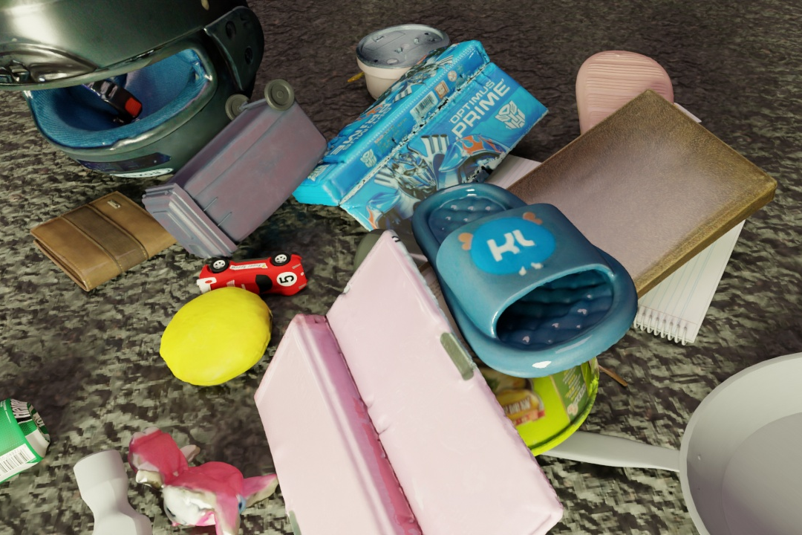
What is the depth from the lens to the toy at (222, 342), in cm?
56.1
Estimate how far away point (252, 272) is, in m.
0.594
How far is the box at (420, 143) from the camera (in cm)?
69.6
